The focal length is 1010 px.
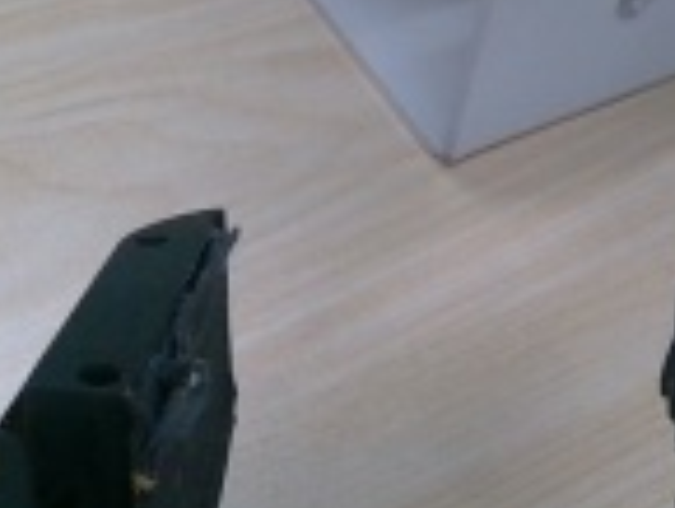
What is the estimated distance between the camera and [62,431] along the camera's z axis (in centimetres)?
7.5

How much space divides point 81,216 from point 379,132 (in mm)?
60

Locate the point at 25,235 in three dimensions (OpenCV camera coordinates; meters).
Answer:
(-0.054, -0.003, 0.178)

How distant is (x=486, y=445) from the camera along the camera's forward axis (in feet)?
0.533

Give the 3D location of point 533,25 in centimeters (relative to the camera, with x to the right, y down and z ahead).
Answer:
(3.4, -3.9, 17.2)

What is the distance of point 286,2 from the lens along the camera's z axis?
22.0 centimetres

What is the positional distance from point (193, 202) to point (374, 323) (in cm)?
4.1

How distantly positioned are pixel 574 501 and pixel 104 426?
103mm

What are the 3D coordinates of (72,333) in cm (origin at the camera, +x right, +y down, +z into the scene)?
(-2.1, 0.6, 8.2)

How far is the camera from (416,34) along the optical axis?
0.703 ft

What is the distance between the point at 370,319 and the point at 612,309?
0.145 ft

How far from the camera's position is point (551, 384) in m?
0.170

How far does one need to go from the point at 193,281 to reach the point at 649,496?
0.098 metres

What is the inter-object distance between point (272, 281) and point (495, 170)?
5.1cm

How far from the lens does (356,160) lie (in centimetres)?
19.6

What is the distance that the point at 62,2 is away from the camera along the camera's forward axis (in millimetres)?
214

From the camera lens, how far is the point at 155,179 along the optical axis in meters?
0.188

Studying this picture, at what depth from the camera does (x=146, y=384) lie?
3.06 inches
